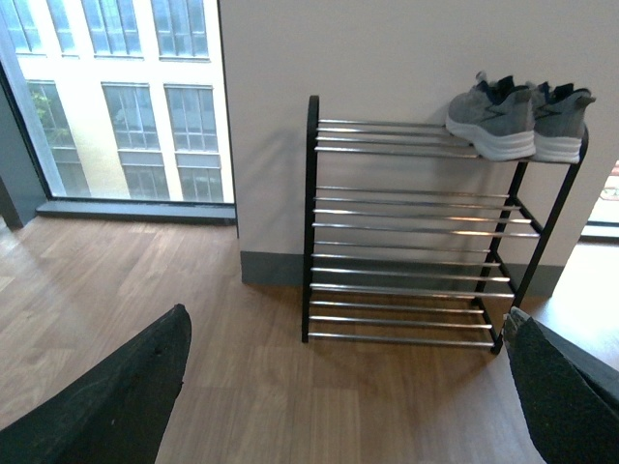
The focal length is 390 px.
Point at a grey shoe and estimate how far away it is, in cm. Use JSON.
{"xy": [490, 115], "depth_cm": 59.7}
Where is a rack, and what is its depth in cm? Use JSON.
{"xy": [404, 308], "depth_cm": 92.7}
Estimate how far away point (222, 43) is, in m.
0.734
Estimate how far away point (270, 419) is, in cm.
71.4
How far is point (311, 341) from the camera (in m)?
0.869
